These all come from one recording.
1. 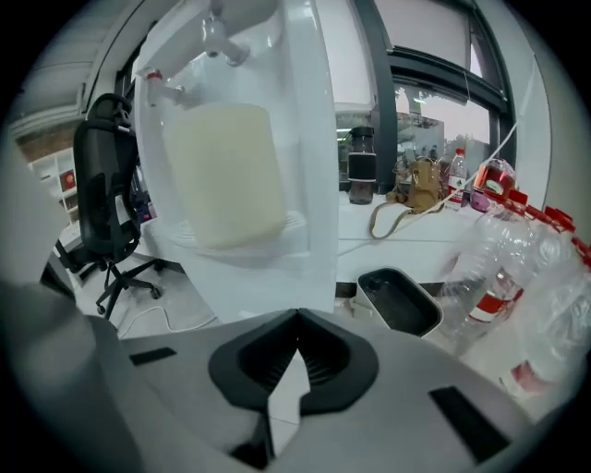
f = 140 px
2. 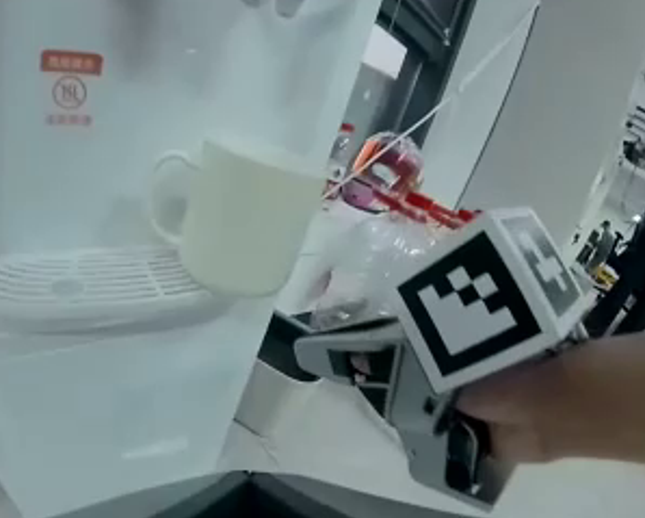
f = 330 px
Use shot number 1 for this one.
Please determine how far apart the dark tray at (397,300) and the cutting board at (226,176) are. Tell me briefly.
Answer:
Best guess: 532 mm.
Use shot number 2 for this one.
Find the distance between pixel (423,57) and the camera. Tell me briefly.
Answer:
Maybe 1290 mm.
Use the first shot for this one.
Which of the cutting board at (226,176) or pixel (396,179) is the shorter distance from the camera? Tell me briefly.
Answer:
The cutting board at (226,176) is closer.
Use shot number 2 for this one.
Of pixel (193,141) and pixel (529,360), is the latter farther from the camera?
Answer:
nope
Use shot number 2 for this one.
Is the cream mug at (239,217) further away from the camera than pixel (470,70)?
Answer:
nope
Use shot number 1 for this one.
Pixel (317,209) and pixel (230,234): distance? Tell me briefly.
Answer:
It comes to 75 mm.
